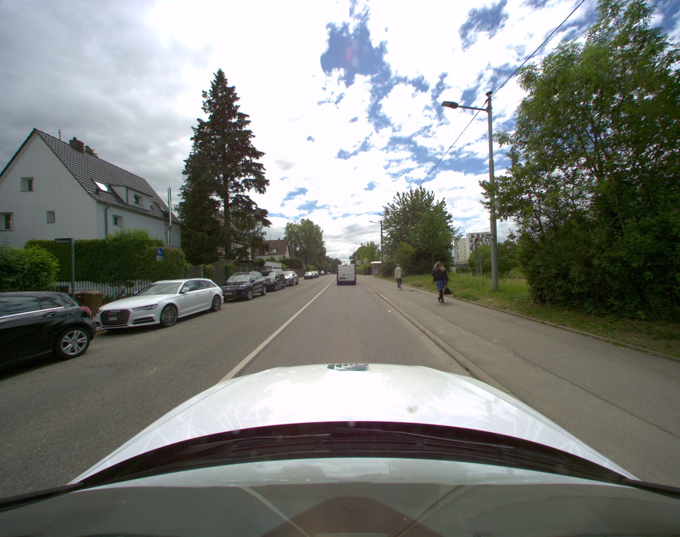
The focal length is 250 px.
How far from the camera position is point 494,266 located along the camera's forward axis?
428 inches

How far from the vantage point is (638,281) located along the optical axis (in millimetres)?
5288

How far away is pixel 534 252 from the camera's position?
7896 millimetres

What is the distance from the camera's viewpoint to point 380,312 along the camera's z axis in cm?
879

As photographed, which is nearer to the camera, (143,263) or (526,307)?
(526,307)

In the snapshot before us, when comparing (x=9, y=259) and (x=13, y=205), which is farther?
(x=13, y=205)

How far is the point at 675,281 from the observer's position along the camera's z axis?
15.6ft

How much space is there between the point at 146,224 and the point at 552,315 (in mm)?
29112

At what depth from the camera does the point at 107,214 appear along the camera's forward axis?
1929 centimetres

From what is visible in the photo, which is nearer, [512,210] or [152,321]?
[152,321]

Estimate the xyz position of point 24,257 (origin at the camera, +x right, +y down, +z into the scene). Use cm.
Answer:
(-1028, -29, 818)

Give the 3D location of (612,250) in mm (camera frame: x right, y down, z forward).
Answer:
(5974, -368, 5667)

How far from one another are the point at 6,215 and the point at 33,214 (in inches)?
97.2

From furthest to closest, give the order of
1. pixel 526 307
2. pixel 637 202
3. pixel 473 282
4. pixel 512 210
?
pixel 473 282 > pixel 512 210 > pixel 526 307 > pixel 637 202

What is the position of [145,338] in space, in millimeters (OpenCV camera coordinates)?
(-5129, 1824, 6570)

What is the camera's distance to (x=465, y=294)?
432 inches

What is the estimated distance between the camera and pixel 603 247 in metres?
6.02

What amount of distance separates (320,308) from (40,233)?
22.9 m

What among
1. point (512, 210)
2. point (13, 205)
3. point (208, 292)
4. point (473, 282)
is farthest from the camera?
point (13, 205)

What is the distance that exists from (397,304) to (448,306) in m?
2.02

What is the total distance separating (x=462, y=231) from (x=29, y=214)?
35544mm

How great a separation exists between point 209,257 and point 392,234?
2235 cm

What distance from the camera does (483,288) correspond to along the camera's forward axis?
40.3 feet
